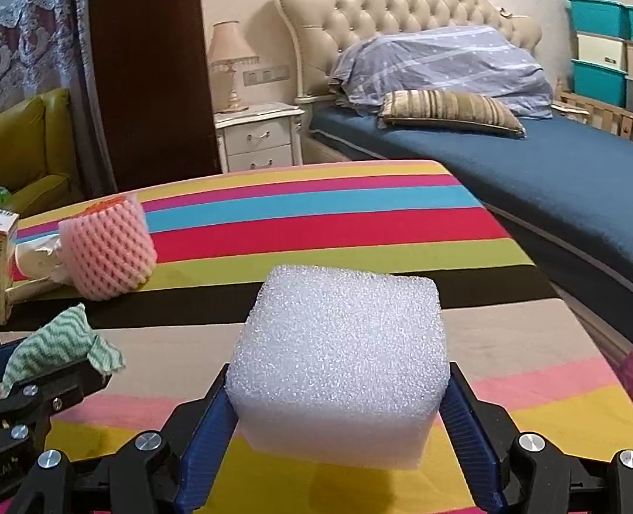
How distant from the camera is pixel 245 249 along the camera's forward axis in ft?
1.011

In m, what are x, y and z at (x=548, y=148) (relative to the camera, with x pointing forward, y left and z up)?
(1.042, -0.810, 0.401)

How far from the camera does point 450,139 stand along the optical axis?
111.2cm

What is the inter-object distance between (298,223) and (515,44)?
2.789 metres

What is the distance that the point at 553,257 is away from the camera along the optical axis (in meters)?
0.664

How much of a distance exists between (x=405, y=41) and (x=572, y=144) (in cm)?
91.3

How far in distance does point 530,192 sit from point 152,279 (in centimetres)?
78.3

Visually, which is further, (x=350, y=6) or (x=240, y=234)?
(x=350, y=6)

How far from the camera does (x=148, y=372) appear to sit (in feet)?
0.636

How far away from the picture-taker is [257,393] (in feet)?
0.318

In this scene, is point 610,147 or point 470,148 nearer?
point 470,148

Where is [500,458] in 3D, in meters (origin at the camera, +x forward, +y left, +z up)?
(0.063, -0.041, -0.044)

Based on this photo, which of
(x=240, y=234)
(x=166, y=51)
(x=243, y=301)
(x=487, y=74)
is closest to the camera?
(x=243, y=301)

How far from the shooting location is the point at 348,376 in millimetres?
98

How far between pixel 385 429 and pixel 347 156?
155.9 cm

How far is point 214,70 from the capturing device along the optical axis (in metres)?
1.655

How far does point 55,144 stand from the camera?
128.6 cm

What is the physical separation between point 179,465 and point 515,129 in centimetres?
141.4

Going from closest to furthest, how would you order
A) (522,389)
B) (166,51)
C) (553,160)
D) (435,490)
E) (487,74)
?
(435,490) < (522,389) < (166,51) < (553,160) < (487,74)

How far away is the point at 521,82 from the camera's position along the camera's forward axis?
5.121 ft

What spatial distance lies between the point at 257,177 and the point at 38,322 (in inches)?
12.79

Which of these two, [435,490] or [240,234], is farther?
[240,234]

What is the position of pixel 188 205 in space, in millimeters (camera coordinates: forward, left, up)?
(418, 156, 64)
